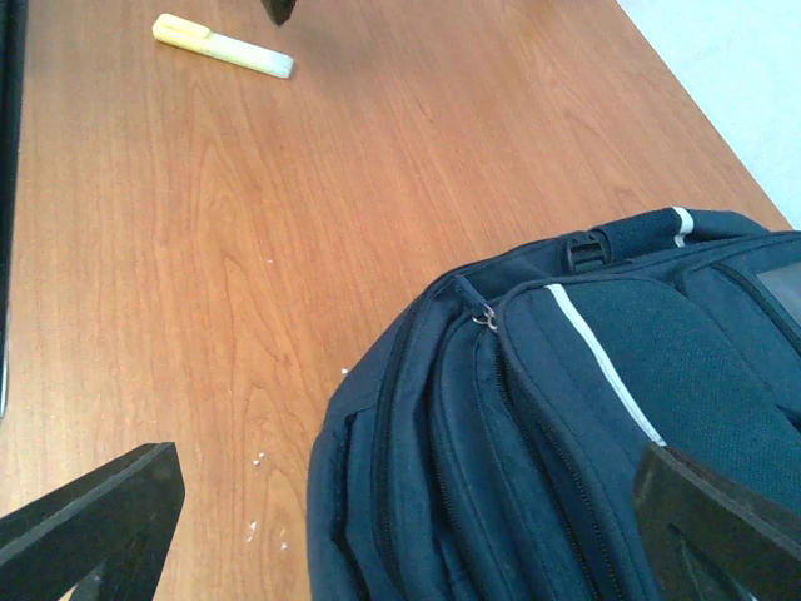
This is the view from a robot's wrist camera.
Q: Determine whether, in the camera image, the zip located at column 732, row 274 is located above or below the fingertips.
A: In the camera image, the zip located at column 732, row 274 is above the fingertips.
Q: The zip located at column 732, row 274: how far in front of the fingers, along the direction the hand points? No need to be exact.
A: Close to 24 cm.
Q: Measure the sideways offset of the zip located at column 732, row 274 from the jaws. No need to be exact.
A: That's 22 cm right.
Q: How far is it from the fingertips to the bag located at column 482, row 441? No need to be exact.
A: Roughly 14 cm.
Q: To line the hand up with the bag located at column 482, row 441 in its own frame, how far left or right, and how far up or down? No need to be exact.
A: It's 3 cm right and 8 cm down.
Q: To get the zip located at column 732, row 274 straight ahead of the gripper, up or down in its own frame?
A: It's down in the gripper's frame.
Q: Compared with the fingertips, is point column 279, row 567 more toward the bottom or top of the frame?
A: Point column 279, row 567 is nearer the bottom of the frame than the fingertips.
